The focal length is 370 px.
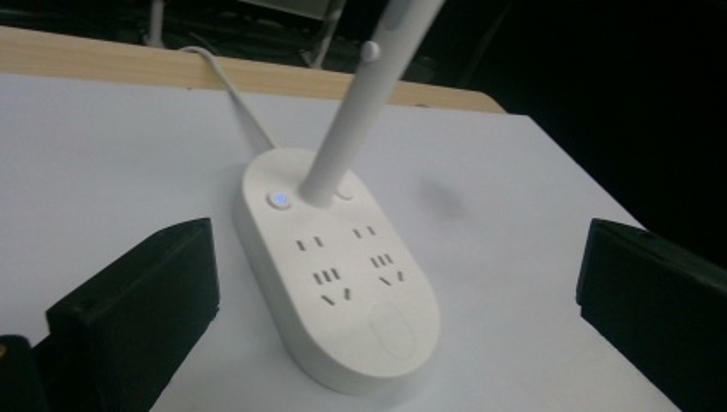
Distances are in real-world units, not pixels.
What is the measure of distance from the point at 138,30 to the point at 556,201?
181.1 centimetres

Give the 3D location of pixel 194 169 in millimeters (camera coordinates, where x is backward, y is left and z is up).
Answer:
(-269, 123, 27)

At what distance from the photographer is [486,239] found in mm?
372

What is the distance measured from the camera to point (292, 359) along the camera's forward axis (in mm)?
211

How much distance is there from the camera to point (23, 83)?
0.256m

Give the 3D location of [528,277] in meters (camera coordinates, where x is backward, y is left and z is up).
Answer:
(-0.362, -0.161, -0.069)

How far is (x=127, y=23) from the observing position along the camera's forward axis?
5.191 ft

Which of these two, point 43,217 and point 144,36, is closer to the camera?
point 43,217

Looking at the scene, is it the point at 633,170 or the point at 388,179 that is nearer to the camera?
the point at 388,179

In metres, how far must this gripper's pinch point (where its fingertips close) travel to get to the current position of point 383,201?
0.228

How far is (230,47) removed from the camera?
69.03 inches

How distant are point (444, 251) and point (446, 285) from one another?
0.037 metres

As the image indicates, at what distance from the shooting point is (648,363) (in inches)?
2.80

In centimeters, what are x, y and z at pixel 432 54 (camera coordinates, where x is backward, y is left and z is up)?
(-169.7, -31.6, 69.6)

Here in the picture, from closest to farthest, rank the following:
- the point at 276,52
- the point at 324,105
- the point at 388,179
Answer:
the point at 388,179, the point at 324,105, the point at 276,52

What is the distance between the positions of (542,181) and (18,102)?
0.556 meters

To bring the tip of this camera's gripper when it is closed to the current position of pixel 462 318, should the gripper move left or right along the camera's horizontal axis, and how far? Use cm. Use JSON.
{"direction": "right", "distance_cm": 6.7}

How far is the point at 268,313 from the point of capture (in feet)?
0.731

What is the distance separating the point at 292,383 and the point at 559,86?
1.318m

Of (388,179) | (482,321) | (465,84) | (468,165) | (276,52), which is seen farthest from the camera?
(276,52)

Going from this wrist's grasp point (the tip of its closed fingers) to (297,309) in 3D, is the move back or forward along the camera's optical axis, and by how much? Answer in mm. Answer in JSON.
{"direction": "forward", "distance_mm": 84}

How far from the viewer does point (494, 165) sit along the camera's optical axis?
19.29 inches

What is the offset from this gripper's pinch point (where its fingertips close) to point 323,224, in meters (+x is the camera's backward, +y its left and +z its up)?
(-0.132, 0.036, -0.004)

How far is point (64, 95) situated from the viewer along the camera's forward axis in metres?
0.264

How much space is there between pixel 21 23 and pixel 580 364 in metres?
1.959

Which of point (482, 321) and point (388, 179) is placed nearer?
point (482, 321)

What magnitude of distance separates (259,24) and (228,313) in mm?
2135
